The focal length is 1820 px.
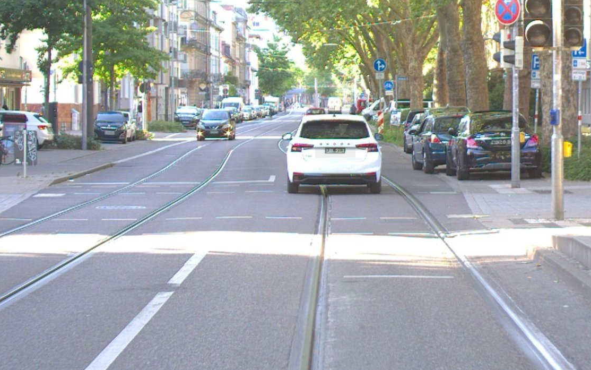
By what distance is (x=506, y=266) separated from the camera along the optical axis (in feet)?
57.9

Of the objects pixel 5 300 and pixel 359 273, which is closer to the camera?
pixel 5 300

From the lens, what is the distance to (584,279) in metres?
14.8

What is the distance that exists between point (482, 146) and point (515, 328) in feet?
83.2

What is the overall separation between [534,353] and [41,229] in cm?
1321

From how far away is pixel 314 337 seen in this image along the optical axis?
12.5 m

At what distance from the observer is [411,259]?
18.7 metres

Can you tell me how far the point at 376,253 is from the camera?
64.3 feet

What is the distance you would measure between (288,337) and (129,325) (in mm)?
1326

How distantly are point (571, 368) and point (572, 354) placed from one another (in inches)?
21.3

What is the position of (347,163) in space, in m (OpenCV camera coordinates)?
(0.91, -0.36, 31.82)

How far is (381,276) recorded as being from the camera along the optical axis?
660 inches

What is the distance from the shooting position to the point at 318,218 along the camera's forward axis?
25555mm

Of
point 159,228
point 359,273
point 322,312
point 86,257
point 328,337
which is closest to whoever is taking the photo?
point 328,337

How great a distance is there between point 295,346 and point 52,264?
7058mm

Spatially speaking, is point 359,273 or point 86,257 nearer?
point 359,273

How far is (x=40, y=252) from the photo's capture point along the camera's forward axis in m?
20.0

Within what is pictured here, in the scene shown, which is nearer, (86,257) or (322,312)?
(322,312)

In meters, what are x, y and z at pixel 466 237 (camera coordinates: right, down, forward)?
(2.06, 0.62, 21.89)

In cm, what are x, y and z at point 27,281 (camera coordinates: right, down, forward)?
(-243, 87, 1664)

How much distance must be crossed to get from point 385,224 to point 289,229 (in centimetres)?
163

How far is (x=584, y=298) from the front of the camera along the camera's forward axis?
47.2 ft

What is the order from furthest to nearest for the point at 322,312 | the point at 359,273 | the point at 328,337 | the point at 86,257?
1. the point at 86,257
2. the point at 359,273
3. the point at 322,312
4. the point at 328,337
